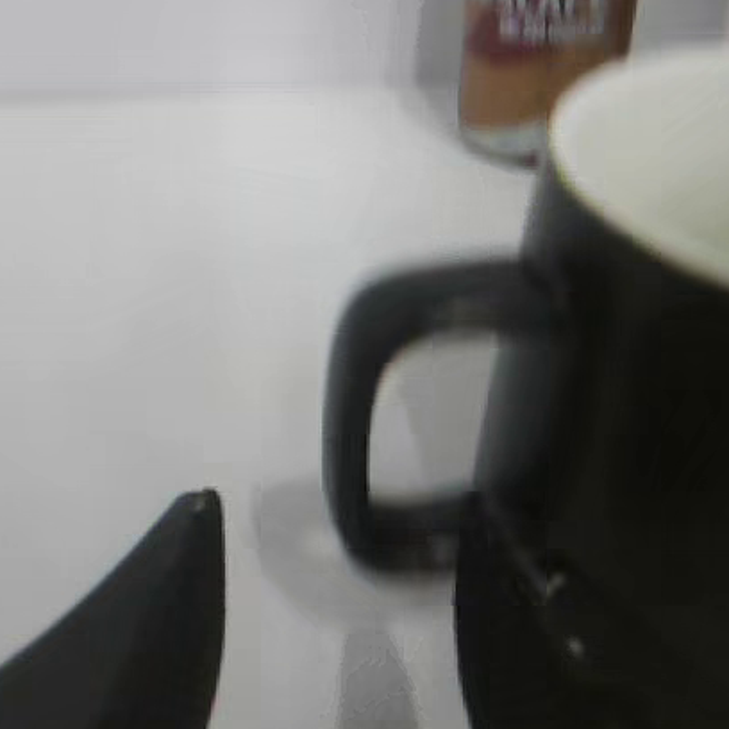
Input: how much the gripper must go left-right, up-down and front-back for touching the black cup near (710,385) (metres)? A rough figure will do. Answer in a sentence.
Output: Head 0.04 m right, 0.03 m up and 0.01 m back.
